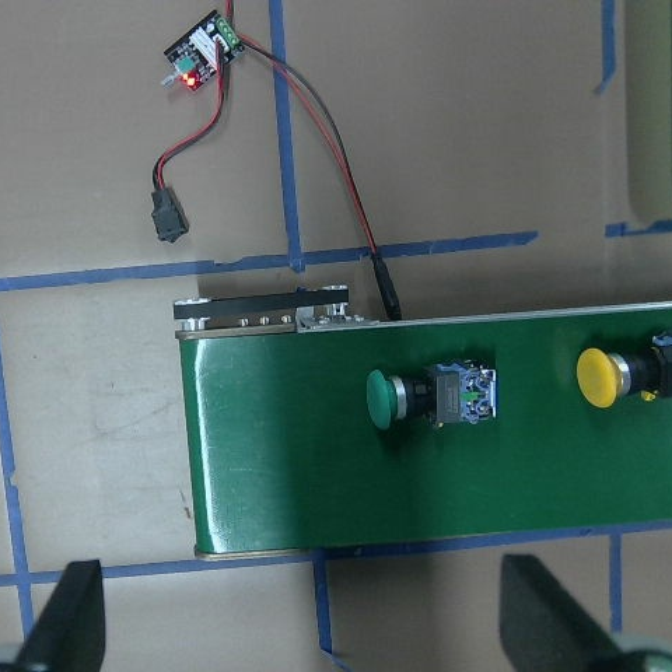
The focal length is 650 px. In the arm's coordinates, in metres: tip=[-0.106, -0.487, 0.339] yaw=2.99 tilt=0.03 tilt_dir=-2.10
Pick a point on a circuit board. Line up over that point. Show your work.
Circuit board: at (191, 55)
Spot straight below the gripper: (263, 391)
Error right in the image ≈ -0.046 m
Error up in the image ≈ 0.239 m
Image right, in the arm's axes = (cos(yaw), sin(yaw)) = (cos(2.99), sin(2.99)) = (-0.989, 0.151)
Image up, in the arm's axes = (-sin(yaw), cos(yaw)) = (-0.151, -0.989)
Move = error right · image right + error up · image up = -0.046 · (-0.989, 0.151) + 0.239 · (-0.151, -0.989) = (0.009, -0.243) m
Target = tip + move = (-0.106, -0.487) + (0.009, -0.243) = (-0.097, -0.730) m
Distance to move = √(0.009² + (-0.243)²) = 0.243 m
Already lined up (within 0.02 m)? 0.243 ≥ 0.02, so no
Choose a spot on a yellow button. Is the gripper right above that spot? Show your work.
Yellow button: at (598, 374)
Spot straight below the gripper: (263, 391)
Error right in the image ≈ 0.215 m
Error up in the image ≈ 0.009 m
Image right, in the arm's axes = (cos(yaw), sin(yaw)) = (cos(2.99), sin(2.99)) = (-0.989, 0.151)
Image up, in the arm's axes = (-sin(yaw), cos(yaw)) = (-0.151, -0.989)
Move = error right · image right + error up · image up = 0.215 · (-0.989, 0.151) + 0.009 · (-0.151, -0.989) = (-0.214, 0.024) m
Target = tip + move = (-0.106, -0.487) + (-0.214, 0.024) = (-0.320, -0.463) m
Distance to move = √((-0.214)² + 0.024²) = 0.215 m
Lined up (within 0.02 m)? 0.215 ≥ 0.02, so no
